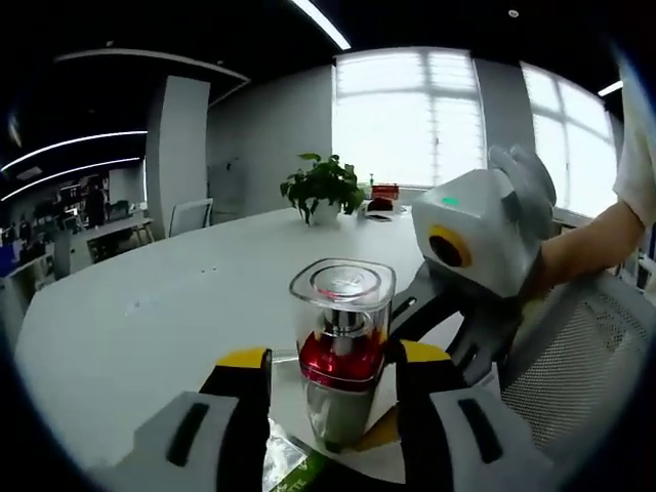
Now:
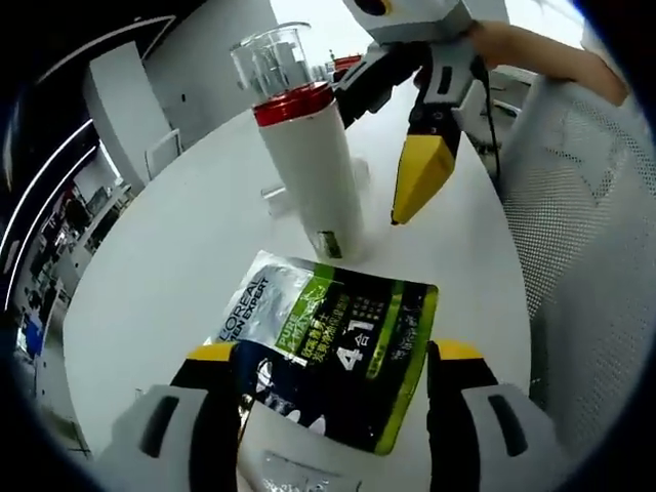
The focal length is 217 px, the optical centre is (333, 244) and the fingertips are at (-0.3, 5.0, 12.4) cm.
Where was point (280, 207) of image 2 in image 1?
[289, 373]
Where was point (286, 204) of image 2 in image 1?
[295, 373]
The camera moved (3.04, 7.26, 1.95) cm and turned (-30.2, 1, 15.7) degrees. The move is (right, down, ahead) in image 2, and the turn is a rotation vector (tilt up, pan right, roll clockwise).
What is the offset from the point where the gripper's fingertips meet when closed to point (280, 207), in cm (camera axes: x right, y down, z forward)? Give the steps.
Same point in image 1: (289, 373)
Lens distortion: too large to triangulate
Depth by eye ~ 23.7 cm
Right of the camera ~ -6.0 cm
Down from the camera ~ -4.2 cm
Offset = (right, down, depth) - fingertips = (-6.0, -4.2, 23.7) - (-0.3, 5.0, 12.4) = (-5.7, -9.2, 11.3) cm
Is that point where the fingertips would close? no
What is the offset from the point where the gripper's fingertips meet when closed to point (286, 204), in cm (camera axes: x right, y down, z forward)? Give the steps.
Same point in image 1: (295, 373)
Lens distortion: too large to triangulate
Depth by eye ~ 23.6 cm
Right of the camera ~ -5.2 cm
Down from the camera ~ -4.5 cm
Offset = (right, down, depth) - fingertips = (-5.2, -4.5, 23.6) - (-0.3, 5.0, 12.4) = (-4.9, -9.5, 11.2) cm
Is that point where the fingertips would close? no
